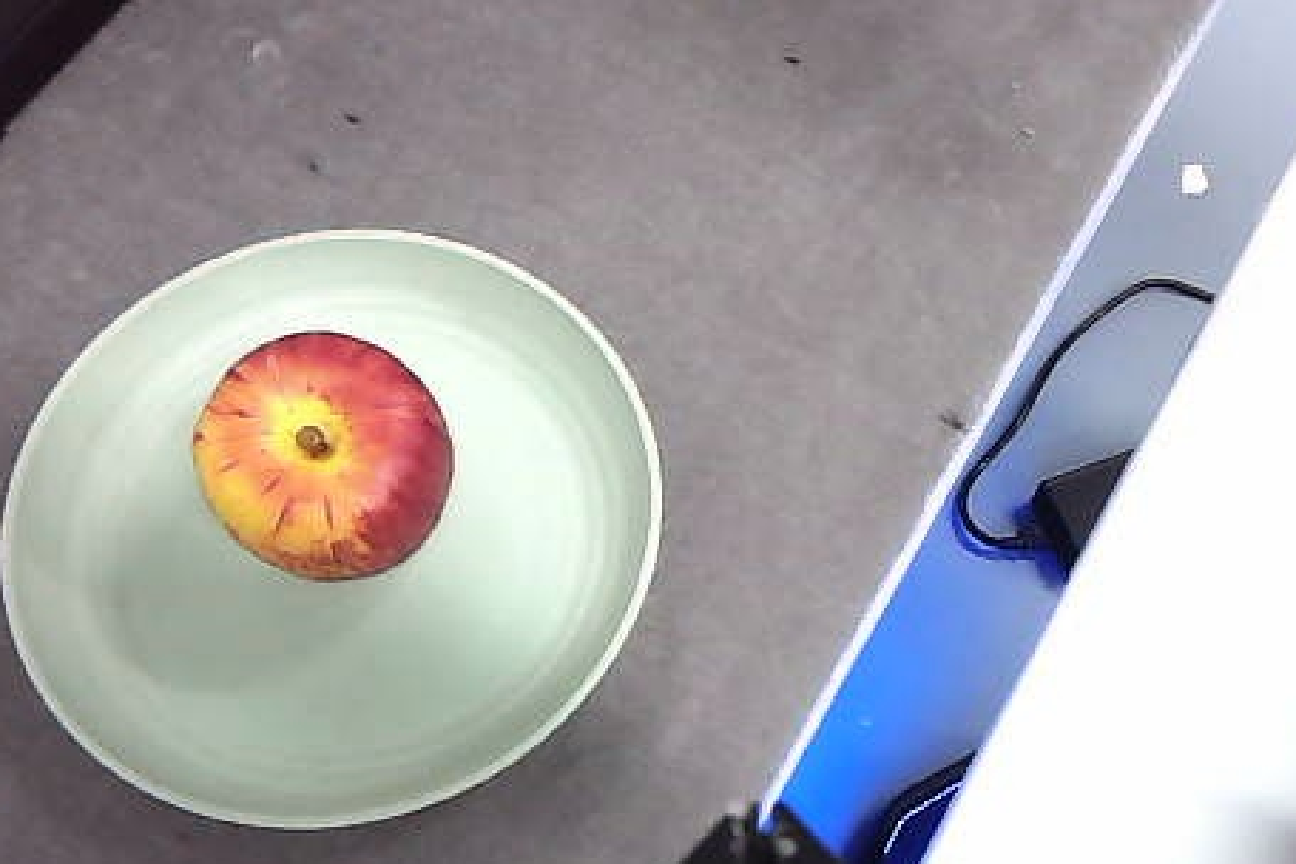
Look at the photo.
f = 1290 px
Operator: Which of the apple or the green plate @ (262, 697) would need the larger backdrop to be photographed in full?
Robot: The green plate
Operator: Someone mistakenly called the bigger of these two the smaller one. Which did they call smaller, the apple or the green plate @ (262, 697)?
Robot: The green plate
